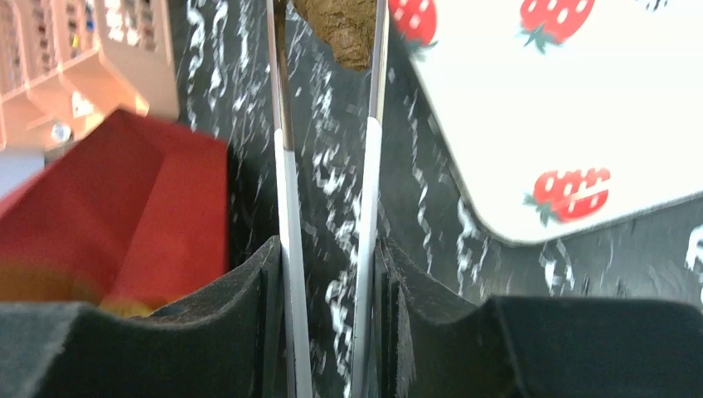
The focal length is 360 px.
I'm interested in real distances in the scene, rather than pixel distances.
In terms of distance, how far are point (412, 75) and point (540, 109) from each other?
0.111 m

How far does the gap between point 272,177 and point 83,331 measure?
37.1 centimetres

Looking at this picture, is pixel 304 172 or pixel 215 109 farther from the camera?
pixel 215 109

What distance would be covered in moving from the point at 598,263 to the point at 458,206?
108mm

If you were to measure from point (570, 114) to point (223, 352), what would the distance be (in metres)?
0.289

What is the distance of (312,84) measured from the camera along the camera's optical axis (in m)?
0.370

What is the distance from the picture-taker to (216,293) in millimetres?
87

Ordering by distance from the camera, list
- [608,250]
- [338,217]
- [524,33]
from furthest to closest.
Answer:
[338,217], [524,33], [608,250]

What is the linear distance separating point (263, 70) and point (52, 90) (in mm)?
336

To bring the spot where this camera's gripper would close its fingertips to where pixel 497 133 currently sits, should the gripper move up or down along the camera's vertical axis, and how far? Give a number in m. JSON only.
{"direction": "up", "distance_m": 0.073}

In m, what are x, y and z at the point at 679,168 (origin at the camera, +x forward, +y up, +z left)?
(0.237, 0.023, -0.218)

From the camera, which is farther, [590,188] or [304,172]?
[304,172]

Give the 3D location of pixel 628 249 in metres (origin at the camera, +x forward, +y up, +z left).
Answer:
(0.249, -0.033, -0.194)

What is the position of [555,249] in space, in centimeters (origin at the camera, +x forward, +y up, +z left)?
(25.5, -3.4, -14.5)

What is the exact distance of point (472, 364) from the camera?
0.149ft

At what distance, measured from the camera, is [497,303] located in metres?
0.038

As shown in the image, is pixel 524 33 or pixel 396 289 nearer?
pixel 396 289

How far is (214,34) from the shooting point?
427 millimetres

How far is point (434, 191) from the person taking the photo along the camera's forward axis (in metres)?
0.312

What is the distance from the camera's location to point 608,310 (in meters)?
0.035

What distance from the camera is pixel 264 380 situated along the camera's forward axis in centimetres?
9.3

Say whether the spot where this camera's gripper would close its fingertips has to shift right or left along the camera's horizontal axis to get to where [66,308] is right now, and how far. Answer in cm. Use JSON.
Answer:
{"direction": "left", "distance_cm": 1.8}

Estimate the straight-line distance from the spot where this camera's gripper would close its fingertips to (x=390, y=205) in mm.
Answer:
190

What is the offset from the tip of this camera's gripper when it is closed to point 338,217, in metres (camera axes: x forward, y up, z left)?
(0.214, 0.002, 0.005)

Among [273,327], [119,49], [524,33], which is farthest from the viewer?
[119,49]

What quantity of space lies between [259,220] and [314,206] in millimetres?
76

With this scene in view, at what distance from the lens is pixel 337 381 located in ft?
1.203
